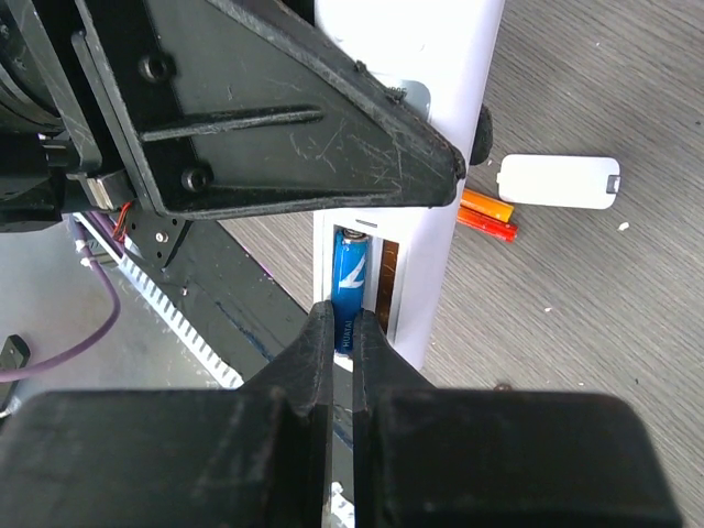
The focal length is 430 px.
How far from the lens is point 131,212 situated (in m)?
0.397

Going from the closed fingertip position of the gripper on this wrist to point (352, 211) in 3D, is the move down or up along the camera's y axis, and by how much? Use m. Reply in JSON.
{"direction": "up", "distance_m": 0.033}

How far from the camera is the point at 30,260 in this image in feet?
1.675

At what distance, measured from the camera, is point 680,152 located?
0.697ft

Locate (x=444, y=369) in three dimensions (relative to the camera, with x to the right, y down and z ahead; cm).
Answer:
(6.3, 7.3, 29.6)

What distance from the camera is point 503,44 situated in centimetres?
23.8

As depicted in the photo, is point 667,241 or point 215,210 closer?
point 215,210

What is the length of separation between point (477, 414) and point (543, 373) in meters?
0.263

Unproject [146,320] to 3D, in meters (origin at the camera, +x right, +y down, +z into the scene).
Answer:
(-0.208, 0.057, 0.431)

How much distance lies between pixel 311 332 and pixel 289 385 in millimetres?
34

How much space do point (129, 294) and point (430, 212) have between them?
40.6 cm

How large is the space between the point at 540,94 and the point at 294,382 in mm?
224

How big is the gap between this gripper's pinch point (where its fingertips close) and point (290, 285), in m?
0.198

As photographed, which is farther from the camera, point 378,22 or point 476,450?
point 378,22

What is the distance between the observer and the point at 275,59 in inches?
3.85

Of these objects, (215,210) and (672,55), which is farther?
(672,55)

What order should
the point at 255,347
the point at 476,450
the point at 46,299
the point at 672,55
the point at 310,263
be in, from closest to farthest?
the point at 476,450 < the point at 672,55 < the point at 310,263 < the point at 255,347 < the point at 46,299

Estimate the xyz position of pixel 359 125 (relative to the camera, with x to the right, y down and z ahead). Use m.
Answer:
(0.001, -0.031, 0.098)

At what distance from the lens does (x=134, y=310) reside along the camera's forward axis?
43.6 centimetres

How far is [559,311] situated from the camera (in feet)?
0.835

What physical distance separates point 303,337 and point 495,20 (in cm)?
8.5

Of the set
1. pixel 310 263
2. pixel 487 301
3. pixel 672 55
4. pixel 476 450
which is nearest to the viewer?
pixel 476 450

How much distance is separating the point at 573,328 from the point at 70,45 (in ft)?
0.869

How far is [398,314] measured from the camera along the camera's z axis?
139mm

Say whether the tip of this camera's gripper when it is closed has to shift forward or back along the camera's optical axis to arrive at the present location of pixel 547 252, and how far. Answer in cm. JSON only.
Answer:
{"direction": "forward", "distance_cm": 10.1}

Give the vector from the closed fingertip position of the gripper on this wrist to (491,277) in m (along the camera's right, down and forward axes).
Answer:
(0.089, -0.009, 0.120)

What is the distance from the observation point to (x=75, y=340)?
499 millimetres
